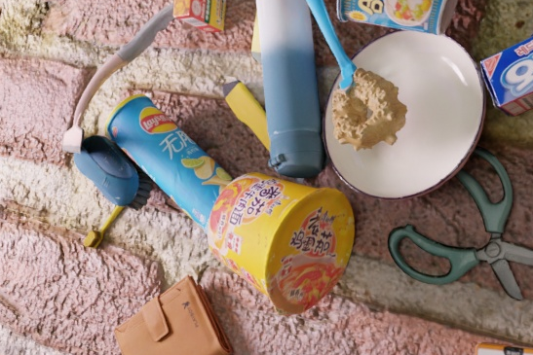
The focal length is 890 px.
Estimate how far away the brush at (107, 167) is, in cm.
111.8
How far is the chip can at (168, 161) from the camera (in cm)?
106.9
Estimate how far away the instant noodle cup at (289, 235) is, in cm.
96.6
